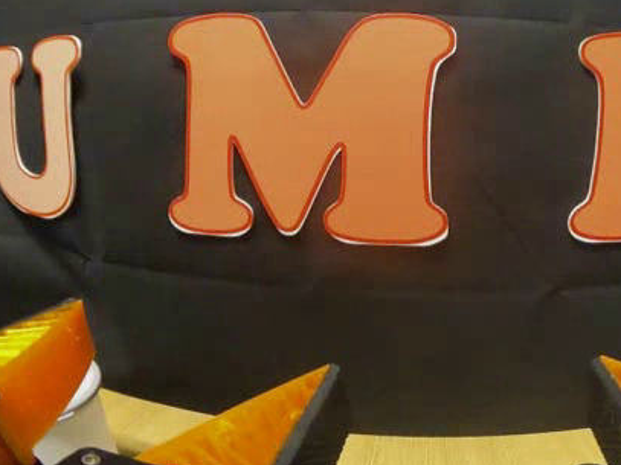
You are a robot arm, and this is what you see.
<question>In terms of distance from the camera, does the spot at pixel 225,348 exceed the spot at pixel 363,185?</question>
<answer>yes</answer>
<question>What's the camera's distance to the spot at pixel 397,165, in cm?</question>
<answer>roughly 54.3 cm</answer>
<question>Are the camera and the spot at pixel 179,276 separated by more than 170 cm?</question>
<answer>no</answer>
